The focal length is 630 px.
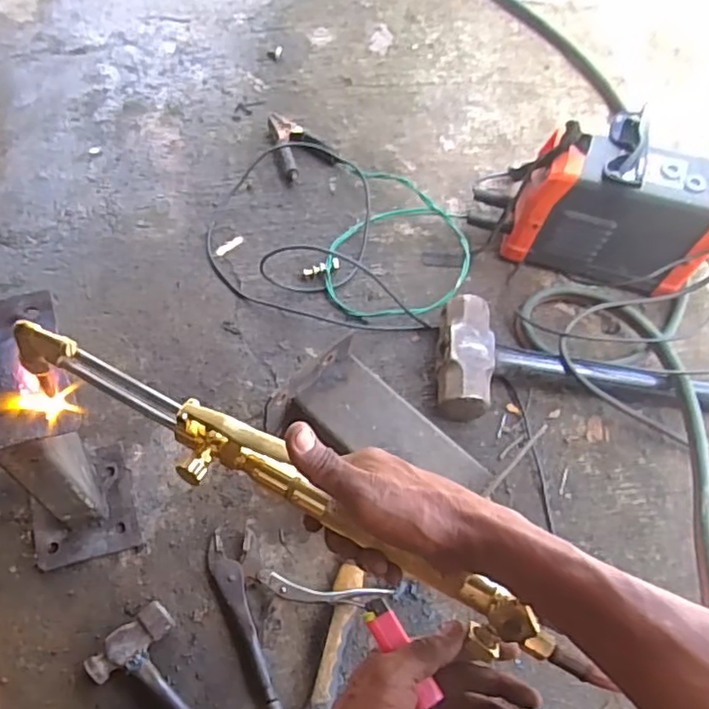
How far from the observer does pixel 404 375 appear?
34.39 inches

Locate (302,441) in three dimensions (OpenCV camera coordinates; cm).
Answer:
(-3.3, 5.4, 37.4)

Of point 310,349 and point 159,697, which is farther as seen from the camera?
point 310,349

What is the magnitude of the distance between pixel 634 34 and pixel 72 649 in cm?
134.5

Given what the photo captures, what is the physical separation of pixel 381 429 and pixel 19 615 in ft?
1.523

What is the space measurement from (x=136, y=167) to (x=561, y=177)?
619mm

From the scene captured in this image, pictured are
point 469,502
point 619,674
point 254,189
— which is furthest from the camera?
point 254,189

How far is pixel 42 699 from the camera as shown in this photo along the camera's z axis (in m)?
0.575

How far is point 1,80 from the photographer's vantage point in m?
1.096

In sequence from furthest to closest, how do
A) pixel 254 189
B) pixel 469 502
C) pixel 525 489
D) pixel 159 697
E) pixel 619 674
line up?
1. pixel 254 189
2. pixel 525 489
3. pixel 159 697
4. pixel 469 502
5. pixel 619 674

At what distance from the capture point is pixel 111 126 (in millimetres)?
1068

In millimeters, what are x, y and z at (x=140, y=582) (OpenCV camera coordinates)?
(-248, 263, 664)

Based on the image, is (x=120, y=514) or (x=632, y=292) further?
(x=632, y=292)

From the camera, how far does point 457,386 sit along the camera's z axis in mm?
806

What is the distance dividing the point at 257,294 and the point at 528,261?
1.275ft

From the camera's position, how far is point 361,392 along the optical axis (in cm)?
73.6

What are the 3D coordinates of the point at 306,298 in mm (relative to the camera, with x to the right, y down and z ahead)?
(-76, -72, 925)

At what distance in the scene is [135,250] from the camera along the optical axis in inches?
37.14

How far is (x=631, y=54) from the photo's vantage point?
1282mm

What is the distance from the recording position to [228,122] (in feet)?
3.600

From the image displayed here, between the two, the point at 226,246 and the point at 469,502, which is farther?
the point at 226,246

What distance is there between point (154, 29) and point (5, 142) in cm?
35.8

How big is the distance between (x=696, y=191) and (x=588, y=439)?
1.031ft
